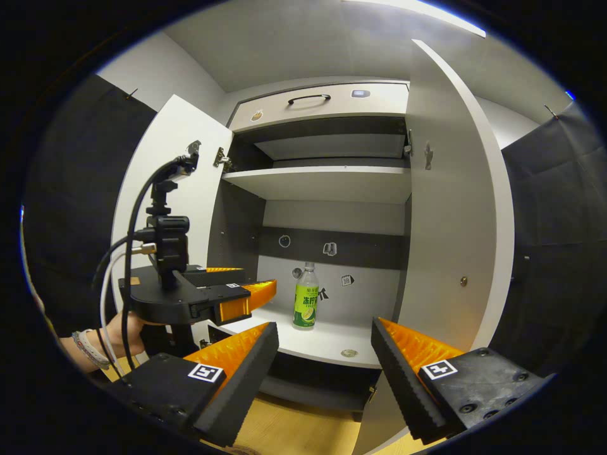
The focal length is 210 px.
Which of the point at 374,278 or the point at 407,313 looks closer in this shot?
the point at 407,313

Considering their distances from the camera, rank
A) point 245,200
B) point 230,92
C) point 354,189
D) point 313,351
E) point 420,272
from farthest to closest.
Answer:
point 230,92 → point 245,200 → point 354,189 → point 313,351 → point 420,272

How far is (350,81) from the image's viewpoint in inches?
15.86

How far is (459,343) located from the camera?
8.0cm

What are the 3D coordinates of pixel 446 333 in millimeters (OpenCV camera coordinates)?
(107, 92, 104)

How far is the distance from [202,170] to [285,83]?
1.736m

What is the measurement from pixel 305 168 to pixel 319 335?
46.3 centimetres

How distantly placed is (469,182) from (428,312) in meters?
0.150

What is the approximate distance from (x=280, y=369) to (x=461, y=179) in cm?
75.4

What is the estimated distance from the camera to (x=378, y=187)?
45.3cm

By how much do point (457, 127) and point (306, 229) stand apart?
565 mm

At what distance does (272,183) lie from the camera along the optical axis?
52.1 centimetres

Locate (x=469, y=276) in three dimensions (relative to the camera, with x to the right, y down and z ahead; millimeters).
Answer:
(109, 36, 97)

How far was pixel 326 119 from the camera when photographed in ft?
1.361

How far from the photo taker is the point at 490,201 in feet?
0.253

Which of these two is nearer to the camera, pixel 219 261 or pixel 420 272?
pixel 420 272

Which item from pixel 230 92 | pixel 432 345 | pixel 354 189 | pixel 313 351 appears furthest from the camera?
pixel 230 92

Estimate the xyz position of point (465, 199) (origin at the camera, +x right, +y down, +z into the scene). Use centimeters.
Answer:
(11.9, -2.5, 11.4)

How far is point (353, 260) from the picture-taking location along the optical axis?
586 millimetres

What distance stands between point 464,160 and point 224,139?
1.755 feet

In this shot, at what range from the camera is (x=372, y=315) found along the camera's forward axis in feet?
1.768

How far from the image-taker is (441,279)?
0.493ft

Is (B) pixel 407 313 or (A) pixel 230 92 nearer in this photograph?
(B) pixel 407 313
